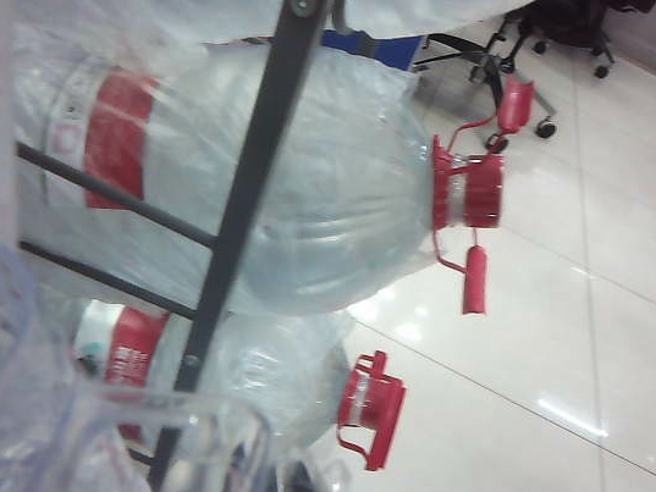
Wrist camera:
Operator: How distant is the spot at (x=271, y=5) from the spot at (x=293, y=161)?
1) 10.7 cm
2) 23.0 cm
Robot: 1
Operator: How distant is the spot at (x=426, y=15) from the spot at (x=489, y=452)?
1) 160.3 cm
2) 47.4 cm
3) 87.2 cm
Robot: 3
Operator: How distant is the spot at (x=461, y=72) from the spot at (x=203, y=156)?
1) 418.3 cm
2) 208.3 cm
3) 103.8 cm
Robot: 2
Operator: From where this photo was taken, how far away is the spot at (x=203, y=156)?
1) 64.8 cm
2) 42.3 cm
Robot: 2
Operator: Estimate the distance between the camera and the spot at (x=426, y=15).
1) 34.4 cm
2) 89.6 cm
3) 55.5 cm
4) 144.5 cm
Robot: 1
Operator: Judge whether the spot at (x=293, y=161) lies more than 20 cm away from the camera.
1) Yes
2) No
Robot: 1
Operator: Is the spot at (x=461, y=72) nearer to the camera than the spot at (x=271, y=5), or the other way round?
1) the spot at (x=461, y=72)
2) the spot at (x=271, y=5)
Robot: 2
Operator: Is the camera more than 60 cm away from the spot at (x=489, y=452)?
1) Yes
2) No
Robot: 1
